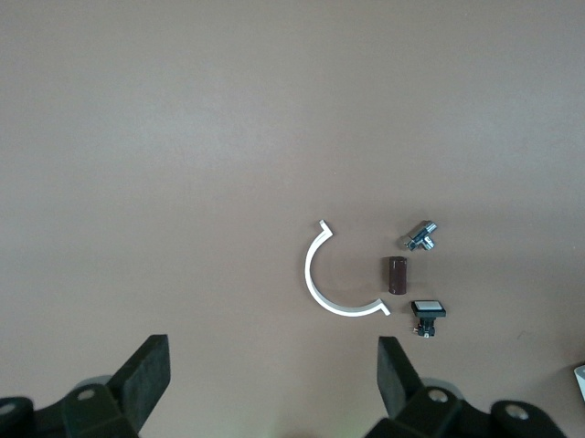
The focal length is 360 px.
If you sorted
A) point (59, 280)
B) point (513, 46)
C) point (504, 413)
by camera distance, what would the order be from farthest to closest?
1. point (59, 280)
2. point (513, 46)
3. point (504, 413)

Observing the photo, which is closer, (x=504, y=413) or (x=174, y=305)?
(x=504, y=413)

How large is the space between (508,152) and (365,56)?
0.932 ft

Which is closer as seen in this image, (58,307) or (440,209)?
(440,209)

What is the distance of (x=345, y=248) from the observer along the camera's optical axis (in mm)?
618

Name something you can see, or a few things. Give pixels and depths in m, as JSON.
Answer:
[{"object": "white curved clip", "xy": [319, 298], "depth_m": 0.613}]

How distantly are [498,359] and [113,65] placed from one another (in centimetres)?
84.8

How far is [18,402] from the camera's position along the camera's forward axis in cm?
13.6

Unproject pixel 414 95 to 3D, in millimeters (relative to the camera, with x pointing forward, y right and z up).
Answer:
(572, 193, 207)

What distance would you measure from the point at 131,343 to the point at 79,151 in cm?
36.4

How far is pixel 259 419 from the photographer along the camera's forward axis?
0.680 m

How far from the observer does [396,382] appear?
120 mm

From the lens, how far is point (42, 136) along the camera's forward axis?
0.613m

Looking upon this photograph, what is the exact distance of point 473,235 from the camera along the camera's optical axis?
603mm

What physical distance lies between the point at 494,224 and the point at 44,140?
79.2cm

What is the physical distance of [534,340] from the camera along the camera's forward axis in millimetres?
628

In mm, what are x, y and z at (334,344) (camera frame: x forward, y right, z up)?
(647, 71, -223)

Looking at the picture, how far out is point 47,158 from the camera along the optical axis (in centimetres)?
61.9
